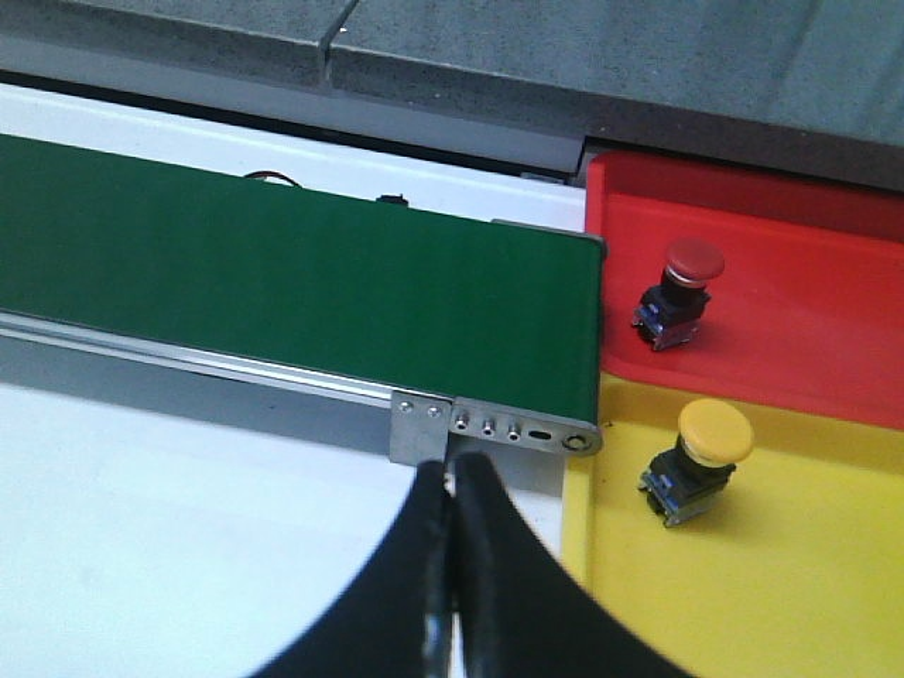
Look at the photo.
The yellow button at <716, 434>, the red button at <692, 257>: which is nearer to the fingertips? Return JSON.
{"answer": "yellow button"}
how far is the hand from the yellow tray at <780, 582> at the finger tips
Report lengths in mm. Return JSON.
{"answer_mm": 340}
